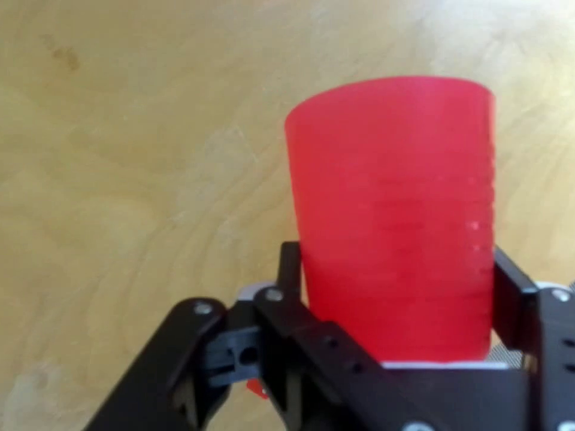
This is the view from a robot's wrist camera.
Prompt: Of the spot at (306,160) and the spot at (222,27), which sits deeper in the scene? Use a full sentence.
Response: In this photo, of the spot at (306,160) and the spot at (222,27), the more distant one is the spot at (222,27).

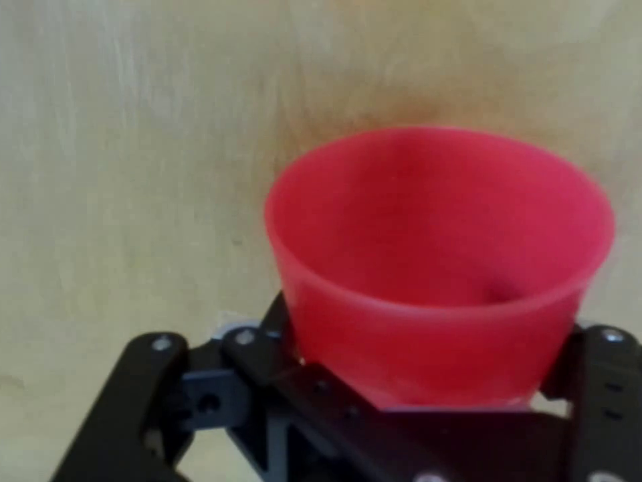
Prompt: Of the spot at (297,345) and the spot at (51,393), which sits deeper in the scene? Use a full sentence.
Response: In this photo, of the spot at (297,345) and the spot at (51,393), the more distant one is the spot at (51,393).

